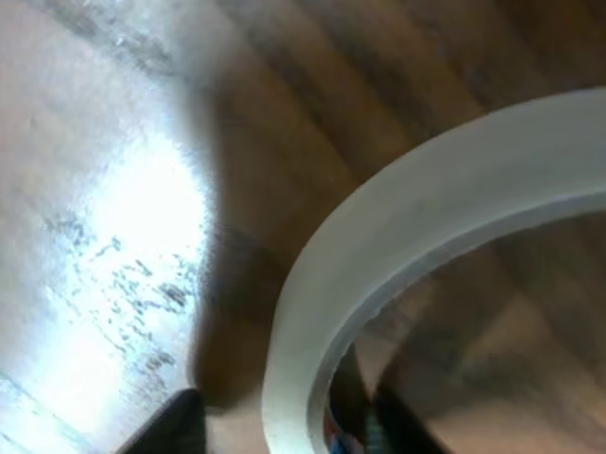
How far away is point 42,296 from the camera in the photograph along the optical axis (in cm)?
8.6

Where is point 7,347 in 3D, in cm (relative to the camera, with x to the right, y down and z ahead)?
(-5.3, 2.2, 9.3)

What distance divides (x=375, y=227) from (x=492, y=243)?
0.059ft

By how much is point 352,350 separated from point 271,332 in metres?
0.014

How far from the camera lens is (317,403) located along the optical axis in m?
0.083

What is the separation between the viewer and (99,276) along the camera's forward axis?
83 millimetres

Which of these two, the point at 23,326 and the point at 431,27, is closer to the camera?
the point at 431,27

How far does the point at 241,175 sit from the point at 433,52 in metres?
0.028

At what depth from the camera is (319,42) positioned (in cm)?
6.2

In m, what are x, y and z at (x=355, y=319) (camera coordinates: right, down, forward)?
(0.007, 0.013, 0.073)

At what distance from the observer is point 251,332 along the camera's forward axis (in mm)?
87

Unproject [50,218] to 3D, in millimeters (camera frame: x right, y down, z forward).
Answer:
(-37, -1, 78)

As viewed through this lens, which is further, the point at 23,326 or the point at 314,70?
the point at 23,326

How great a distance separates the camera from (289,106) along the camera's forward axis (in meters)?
0.067

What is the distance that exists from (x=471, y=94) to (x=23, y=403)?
9.6 cm

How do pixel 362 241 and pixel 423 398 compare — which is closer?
pixel 362 241

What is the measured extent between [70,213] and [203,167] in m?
0.022

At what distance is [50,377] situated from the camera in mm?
96

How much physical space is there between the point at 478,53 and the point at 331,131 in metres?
0.019

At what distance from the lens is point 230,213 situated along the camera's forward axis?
0.075 m

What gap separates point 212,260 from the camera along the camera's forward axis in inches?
3.15
